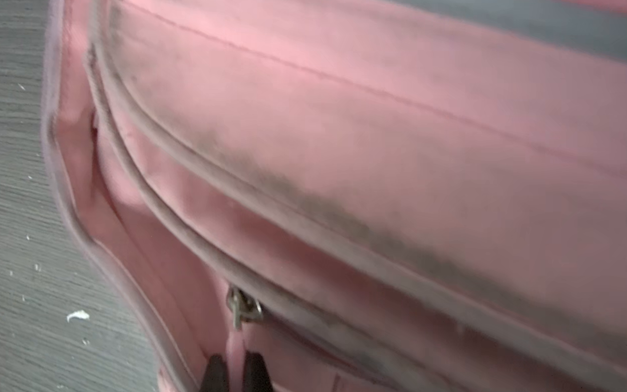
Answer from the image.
How far away does the spot at pixel [58, 323] sit from the point where this was shot? [cm] No need to be exact. Answer in JSON. Answer: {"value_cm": 17}
For the spot at pixel [102, 369] and the spot at pixel [337, 84], how much farther from the camera is the first? [cm] No need to be exact. Answer in JSON. Answer: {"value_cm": 9}
Which one is closer up, the spot at pixel [13, 198] or the spot at pixel [412, 43]? Answer in JSON. Answer: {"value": "spot at pixel [412, 43]"}
Measure the straight-line distance from the spot at pixel [102, 369] to the spot at pixel [337, 84]. [cm] No need to be exact. Answer in JSON. Answer: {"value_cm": 19}
depth from camera for the spot at pixel [264, 23]
[cm] No need to be exact. Answer in JSON. Answer: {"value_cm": 7}
